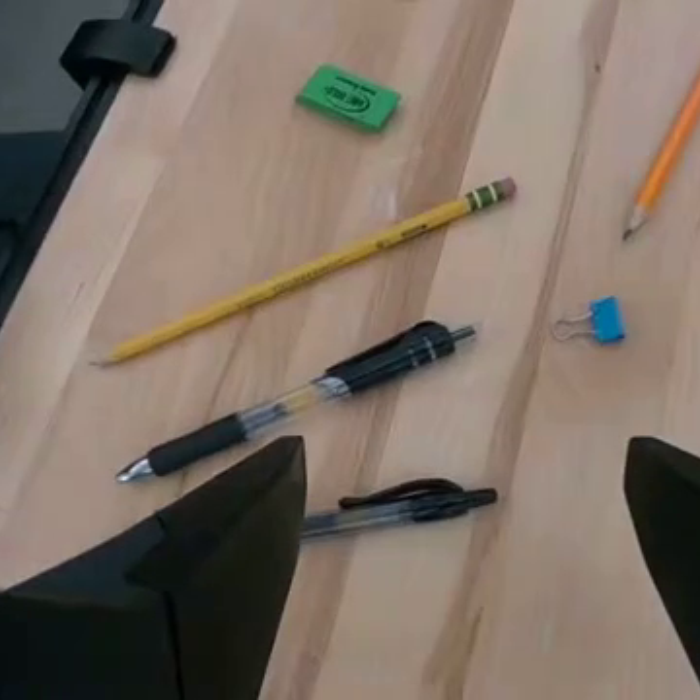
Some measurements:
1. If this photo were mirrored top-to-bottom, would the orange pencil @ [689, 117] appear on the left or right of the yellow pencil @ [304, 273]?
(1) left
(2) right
2
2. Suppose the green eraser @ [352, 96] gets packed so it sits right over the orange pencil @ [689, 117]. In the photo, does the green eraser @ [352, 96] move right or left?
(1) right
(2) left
1
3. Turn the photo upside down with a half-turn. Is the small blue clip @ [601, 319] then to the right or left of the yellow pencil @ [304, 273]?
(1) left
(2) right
1
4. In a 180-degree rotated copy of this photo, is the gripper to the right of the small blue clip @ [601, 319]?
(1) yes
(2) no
1
